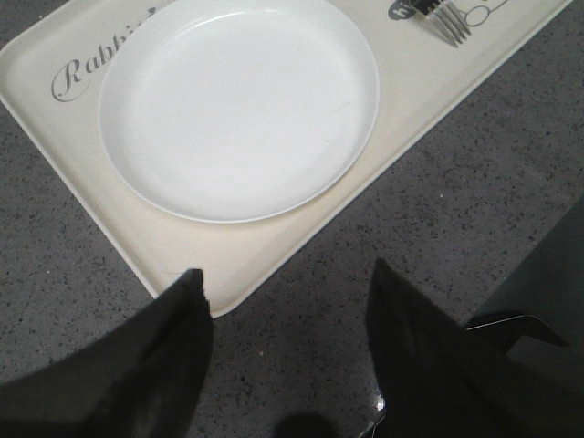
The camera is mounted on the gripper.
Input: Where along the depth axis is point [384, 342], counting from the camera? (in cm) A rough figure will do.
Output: Estimated at 11 centimeters.
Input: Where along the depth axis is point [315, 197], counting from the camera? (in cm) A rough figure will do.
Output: Estimated at 27 centimeters.
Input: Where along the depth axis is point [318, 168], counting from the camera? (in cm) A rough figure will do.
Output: Estimated at 29 centimeters.
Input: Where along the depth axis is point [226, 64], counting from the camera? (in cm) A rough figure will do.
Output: Estimated at 33 centimeters.
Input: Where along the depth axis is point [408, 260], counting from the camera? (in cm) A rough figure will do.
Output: Estimated at 26 centimeters.
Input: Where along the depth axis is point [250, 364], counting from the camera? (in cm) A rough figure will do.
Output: Estimated at 25 centimeters.
